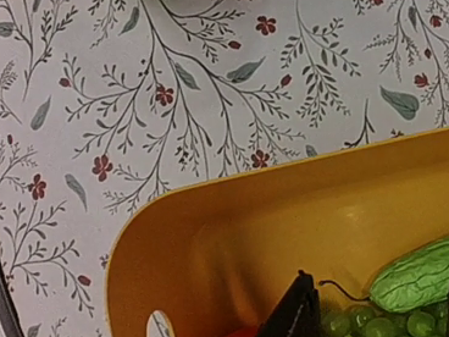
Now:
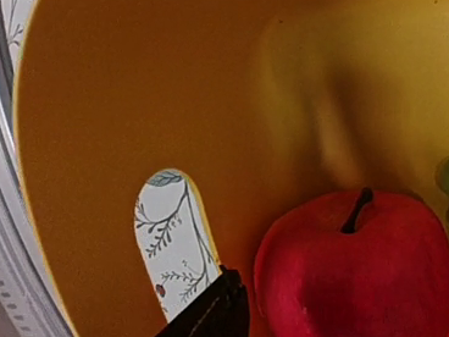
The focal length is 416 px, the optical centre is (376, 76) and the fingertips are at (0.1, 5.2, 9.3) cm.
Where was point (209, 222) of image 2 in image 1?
out of view
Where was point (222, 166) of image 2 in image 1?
[181, 311]
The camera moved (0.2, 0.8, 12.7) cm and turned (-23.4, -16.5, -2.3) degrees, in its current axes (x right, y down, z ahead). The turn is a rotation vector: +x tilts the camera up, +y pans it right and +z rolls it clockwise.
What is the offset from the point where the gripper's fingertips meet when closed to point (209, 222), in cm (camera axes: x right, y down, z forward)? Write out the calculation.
Same point in image 1: out of view, so can't triangulate
Depth by eye ≈ 12.3 cm
Right of the camera ≈ -5.5 cm
Down from the camera ≈ 4.8 cm
From the fingertips = (right, down, depth) − fingertips = (-5.5, 4.8, 12.3) − (0.1, 5.2, 9.3) = (-5.6, -0.4, 3.0) cm
Would the fingertips close on that exact spot? no
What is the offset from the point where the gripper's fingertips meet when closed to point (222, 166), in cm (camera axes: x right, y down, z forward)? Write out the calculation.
Same point in image 1: (181, 311)
Lens distortion: too large to triangulate
Depth by eye ≈ 13.6 cm
Right of the camera ≈ -5.3 cm
Down from the camera ≈ 3.1 cm
From the fingertips = (right, down, depth) − fingertips = (-5.3, 3.1, 13.6) − (0.1, 5.2, 9.3) = (-5.4, -2.1, 4.3) cm
Would the fingertips close on that exact spot? no
